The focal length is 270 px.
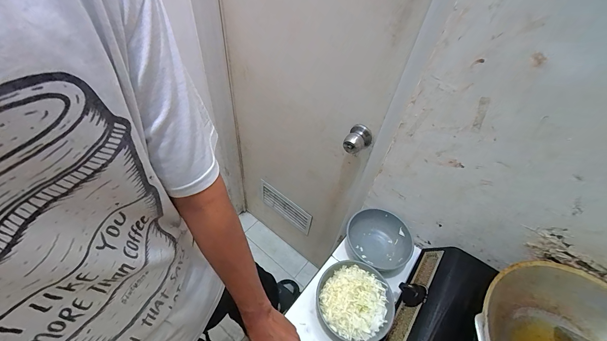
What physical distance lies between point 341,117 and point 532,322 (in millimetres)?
614

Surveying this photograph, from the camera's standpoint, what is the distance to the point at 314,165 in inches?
39.34

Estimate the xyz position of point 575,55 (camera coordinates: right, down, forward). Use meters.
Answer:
(0.337, -0.143, 0.331)

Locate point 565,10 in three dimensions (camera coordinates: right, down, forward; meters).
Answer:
(0.302, -0.184, 0.308)

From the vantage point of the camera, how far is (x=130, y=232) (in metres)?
0.304

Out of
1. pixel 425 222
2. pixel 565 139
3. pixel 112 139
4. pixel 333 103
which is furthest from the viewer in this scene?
pixel 333 103

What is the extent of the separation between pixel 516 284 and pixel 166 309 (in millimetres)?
584

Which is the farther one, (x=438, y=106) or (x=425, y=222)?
(x=425, y=222)

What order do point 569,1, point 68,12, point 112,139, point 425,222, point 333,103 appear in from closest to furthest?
point 68,12 → point 112,139 → point 569,1 → point 425,222 → point 333,103

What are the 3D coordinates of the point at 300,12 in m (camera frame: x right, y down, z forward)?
(-0.008, -0.418, 0.706)

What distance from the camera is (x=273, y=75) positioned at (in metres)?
0.890

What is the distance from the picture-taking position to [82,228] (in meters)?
0.245

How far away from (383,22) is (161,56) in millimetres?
470

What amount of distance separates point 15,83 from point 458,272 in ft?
2.224

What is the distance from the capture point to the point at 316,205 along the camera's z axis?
1.175 m

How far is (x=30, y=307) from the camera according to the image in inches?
8.84

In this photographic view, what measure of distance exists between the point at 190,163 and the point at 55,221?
0.406ft

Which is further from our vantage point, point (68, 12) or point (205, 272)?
point (205, 272)

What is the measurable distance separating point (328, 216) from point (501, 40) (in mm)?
897

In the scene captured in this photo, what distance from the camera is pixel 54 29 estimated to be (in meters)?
0.168

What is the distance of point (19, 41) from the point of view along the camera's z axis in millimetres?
155

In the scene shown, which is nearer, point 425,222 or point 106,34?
point 106,34

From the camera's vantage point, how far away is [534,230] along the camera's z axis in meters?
0.491
